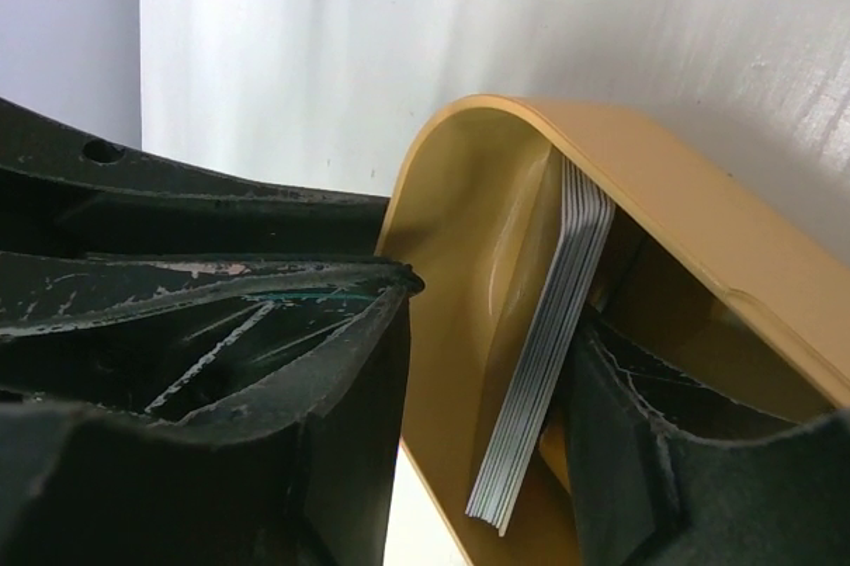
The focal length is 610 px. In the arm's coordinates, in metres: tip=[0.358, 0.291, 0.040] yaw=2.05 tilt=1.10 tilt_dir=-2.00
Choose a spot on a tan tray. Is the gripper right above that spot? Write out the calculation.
Tan tray: pixel (731, 263)
Going straight down, the gripper lands at: (527, 290)
Error right in the image ≈ 0.069 m
Error up in the image ≈ 0.020 m
Image right, in the arm's axes = (cos(yaw), sin(yaw)) = (cos(2.05), sin(2.05)) = (-0.461, 0.887)
Image up, in the arm's axes = (-sin(yaw), cos(yaw)) = (-0.887, -0.461)
Move = error right * image right + error up * image up = 0.069 * (-0.461, 0.887) + 0.020 * (-0.887, -0.461) = (-0.050, 0.052) m
New position = tip + move = (0.358, 0.291) + (-0.050, 0.052) = (0.308, 0.343) m
Distance to move = sqrt((-0.050)^2 + 0.052^2) = 0.072 m
Lined up (within 0.02 m)? 0.072 >= 0.02, so no
